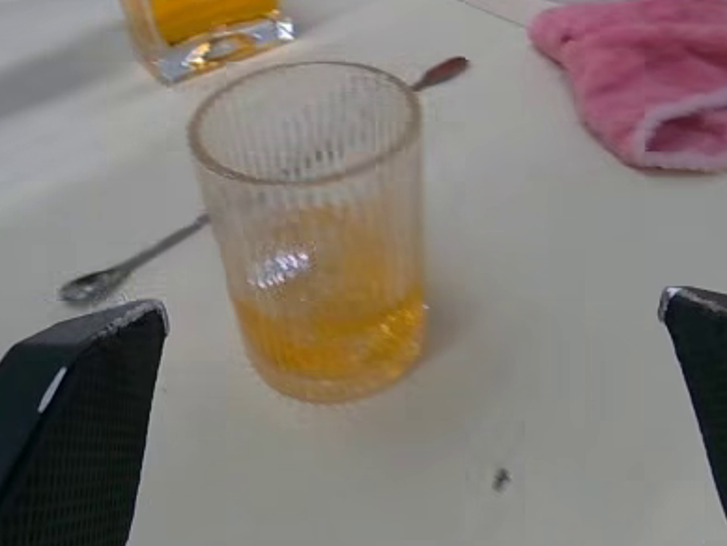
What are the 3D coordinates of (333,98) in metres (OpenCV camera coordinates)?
(-0.010, -0.058, 0.243)

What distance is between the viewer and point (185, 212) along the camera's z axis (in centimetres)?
33.6

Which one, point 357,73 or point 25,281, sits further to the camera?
point 25,281

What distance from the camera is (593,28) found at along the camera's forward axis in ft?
1.228

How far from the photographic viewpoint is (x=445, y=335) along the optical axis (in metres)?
0.273

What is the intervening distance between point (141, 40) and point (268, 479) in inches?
11.48

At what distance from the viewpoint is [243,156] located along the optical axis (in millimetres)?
238

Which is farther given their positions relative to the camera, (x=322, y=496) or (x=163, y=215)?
(x=163, y=215)

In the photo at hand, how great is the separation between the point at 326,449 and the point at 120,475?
0.163 m

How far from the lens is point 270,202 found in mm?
198

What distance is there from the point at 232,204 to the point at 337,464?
9.0 cm

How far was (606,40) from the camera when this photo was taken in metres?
0.362

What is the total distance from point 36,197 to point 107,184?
3.4 cm

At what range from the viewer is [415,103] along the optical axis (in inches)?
8.48

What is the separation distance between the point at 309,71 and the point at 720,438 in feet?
0.600

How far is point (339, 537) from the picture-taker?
8.61 inches

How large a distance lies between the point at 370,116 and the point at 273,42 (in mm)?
240

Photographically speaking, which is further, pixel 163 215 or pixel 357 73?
pixel 163 215

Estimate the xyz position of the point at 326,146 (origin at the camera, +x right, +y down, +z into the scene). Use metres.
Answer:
(-0.012, -0.043, 0.251)

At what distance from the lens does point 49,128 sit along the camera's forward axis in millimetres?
402

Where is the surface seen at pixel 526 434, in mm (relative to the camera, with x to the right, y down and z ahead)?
(53, 52, 239)
